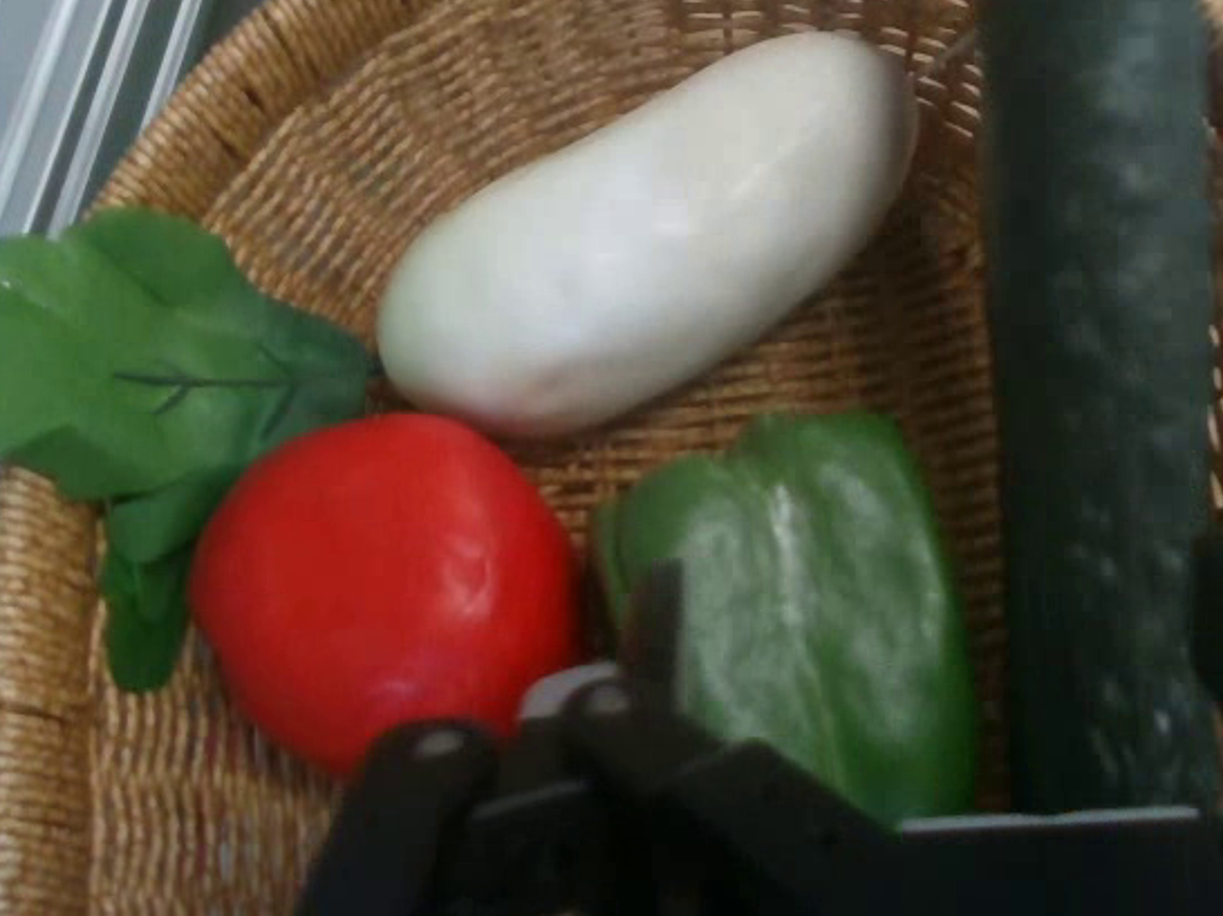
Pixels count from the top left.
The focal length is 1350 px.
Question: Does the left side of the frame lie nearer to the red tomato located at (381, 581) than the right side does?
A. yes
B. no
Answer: A. yes

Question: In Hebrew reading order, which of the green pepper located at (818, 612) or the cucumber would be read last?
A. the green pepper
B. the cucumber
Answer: A. the green pepper

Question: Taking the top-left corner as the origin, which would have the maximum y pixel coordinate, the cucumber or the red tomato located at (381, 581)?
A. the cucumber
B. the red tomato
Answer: B. the red tomato

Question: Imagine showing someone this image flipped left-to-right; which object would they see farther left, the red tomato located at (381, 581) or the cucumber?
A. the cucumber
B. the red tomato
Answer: A. the cucumber

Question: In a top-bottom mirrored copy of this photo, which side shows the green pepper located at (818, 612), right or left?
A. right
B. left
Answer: A. right

